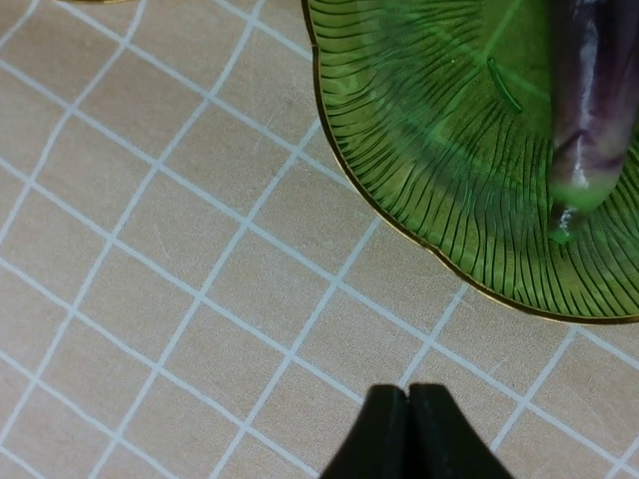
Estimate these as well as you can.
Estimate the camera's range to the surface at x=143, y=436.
12.5 in
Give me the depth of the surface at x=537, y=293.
10.4 in
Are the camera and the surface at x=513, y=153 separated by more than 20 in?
nope
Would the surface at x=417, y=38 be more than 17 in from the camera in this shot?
nope
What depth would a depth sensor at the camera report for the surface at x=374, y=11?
11.6 in
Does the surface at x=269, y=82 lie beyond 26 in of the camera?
nope
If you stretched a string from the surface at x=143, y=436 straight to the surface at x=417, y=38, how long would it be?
8.6 in
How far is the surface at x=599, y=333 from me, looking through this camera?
11.0 in
